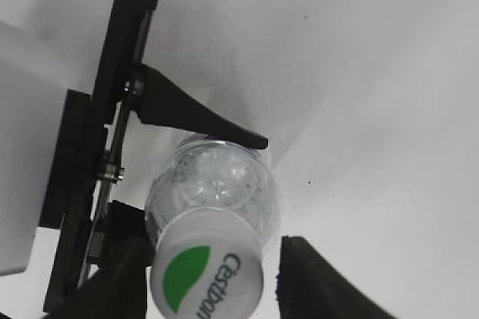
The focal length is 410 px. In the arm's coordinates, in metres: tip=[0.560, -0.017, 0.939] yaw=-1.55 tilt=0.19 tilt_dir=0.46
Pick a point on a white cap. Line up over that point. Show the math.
White cap: pixel (206, 281)
Spot straight below the gripper: (214, 269)
Offset right in the image ≈ -0.002 m
Offset up in the image ≈ 0.002 m
Image right, in the arm's axes = (cos(yaw), sin(yaw)) = (cos(-1.55), sin(-1.55)) = (0.021, -1.000)
Image up, in the arm's axes = (-sin(yaw), cos(yaw)) = (1.000, 0.021)
Move = offset right × image right + offset up × image up = -0.002 × (0.021, -1.000) + 0.002 × (1.000, 0.021) = (0.002, 0.002) m
Target = tip + move = (0.560, -0.017) + (0.002, 0.002) = (0.562, -0.015) m
Length of the move = √(0.002² + 0.002²) = 0.003 m
Already lined up (within 0.02 m)? 0.003 < 0.02, so yes
